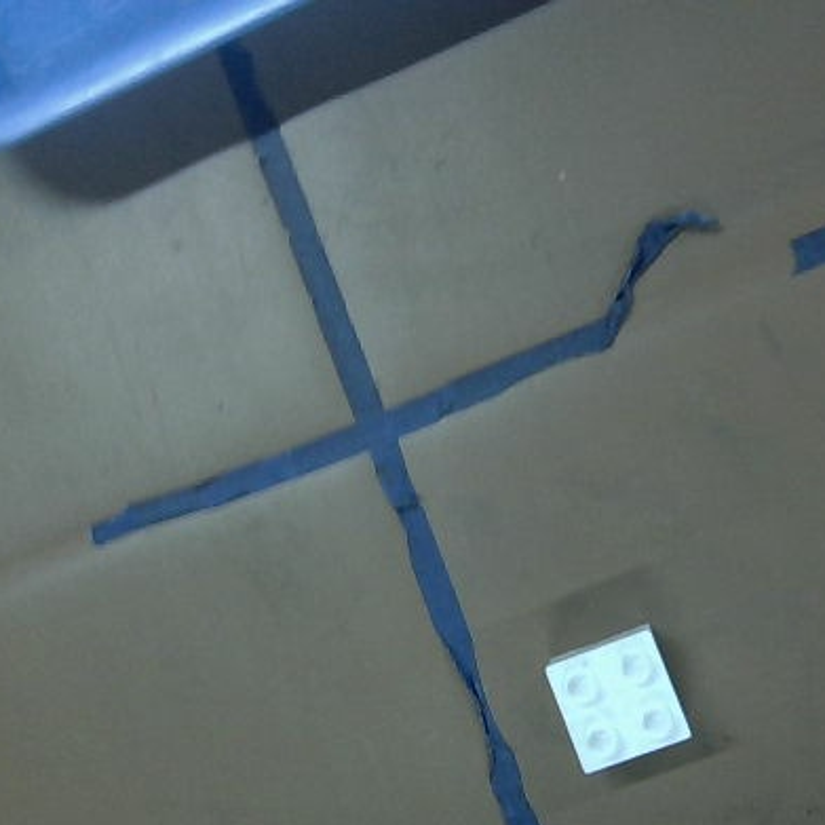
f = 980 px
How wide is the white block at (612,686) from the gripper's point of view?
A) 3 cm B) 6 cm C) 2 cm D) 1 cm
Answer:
A)
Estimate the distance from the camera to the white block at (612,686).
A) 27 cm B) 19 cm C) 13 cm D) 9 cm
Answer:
A)
